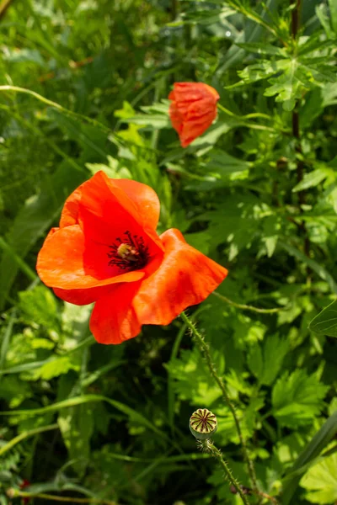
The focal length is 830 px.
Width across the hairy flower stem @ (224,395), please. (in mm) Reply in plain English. roughly 2 millimetres
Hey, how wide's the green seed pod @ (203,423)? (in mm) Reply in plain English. My estimate is 11 millimetres.
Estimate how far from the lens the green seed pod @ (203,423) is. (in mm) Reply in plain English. About 282 millimetres.
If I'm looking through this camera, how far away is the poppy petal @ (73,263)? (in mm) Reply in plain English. It's 342 millimetres away.
